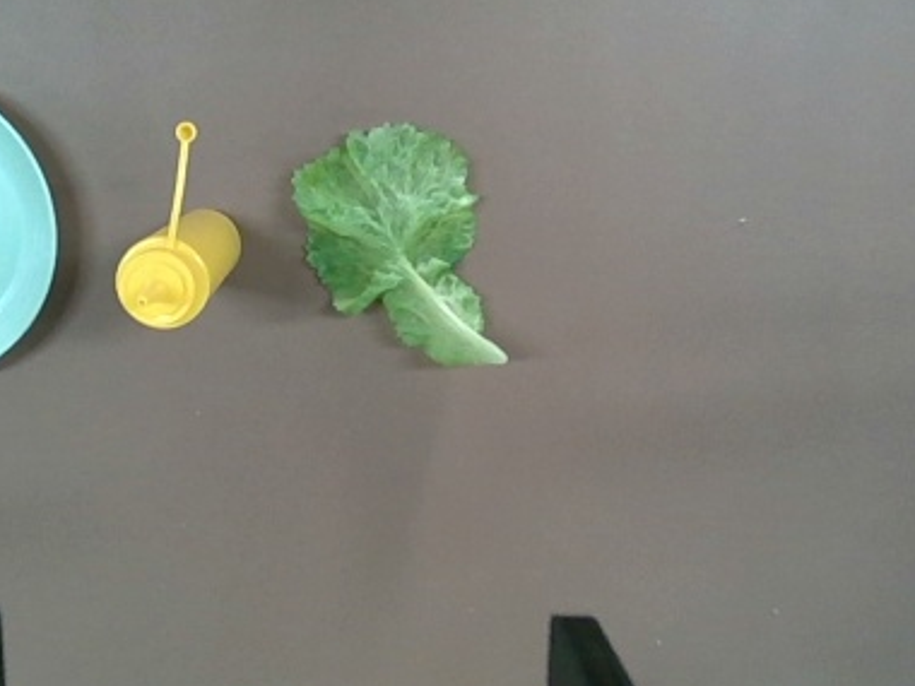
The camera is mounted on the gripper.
If the image were mirrored left to right before planning, on which side, left or right, would the yellow squeeze bottle seen at 176,268 appear?
Options: right | left
Answer: right
From the camera's perspective, is 'to the left of the green lettuce leaf seen at 384,203' a wrong description of where the yellow squeeze bottle seen at 176,268 is?
Options: no | yes
Answer: no
